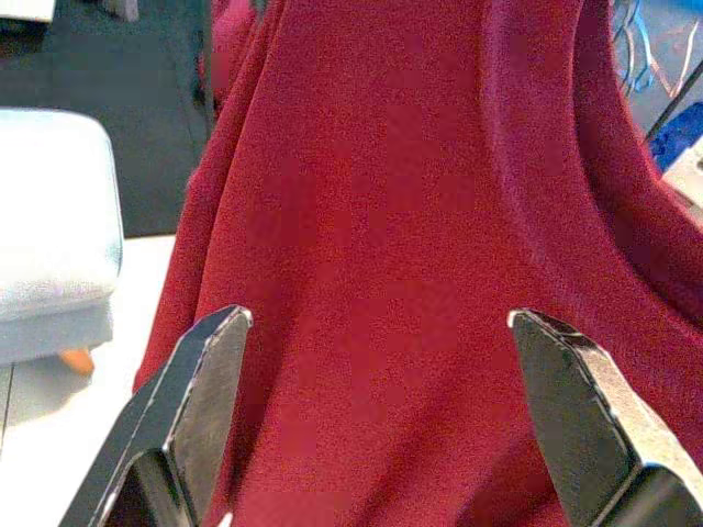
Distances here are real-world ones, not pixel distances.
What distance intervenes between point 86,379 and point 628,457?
1.06 metres

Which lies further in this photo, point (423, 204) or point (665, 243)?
point (423, 204)

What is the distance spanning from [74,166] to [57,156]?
43 millimetres

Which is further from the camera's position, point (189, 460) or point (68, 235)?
point (68, 235)

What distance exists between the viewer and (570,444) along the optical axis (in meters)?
0.08

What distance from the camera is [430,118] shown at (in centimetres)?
14.9

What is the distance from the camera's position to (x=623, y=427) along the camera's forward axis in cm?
6.8

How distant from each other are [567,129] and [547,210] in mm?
24

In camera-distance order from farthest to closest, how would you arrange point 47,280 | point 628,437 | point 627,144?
1. point 47,280
2. point 627,144
3. point 628,437

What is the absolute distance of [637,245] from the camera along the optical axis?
0.428 feet

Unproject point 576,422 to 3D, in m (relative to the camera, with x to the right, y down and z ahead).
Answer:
(0.040, 0.029, 0.079)

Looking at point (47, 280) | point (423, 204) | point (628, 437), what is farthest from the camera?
point (47, 280)

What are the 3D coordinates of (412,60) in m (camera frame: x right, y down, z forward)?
(0.018, -0.064, 0.140)

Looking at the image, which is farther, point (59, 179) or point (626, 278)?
point (59, 179)

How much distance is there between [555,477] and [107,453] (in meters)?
0.08

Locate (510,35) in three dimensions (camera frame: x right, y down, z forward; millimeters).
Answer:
(40, -59, 113)

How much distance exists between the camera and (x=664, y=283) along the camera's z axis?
13.1 centimetres

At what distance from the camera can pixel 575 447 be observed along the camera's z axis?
0.260 feet

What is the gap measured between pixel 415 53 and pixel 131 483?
0.13 m

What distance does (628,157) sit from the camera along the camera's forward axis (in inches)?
4.80

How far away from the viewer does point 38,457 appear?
0.80m

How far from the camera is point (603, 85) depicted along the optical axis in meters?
0.11

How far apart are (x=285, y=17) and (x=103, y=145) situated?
94.6 centimetres
